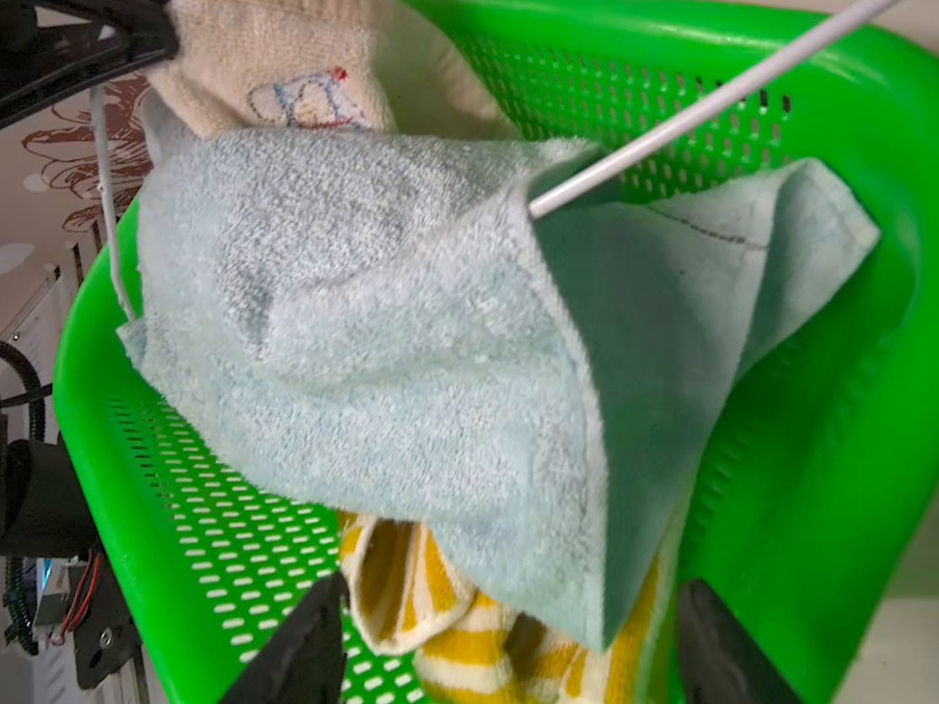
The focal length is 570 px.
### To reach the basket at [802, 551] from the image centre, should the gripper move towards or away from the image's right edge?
towards

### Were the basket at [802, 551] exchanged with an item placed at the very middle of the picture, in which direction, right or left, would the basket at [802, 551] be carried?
left

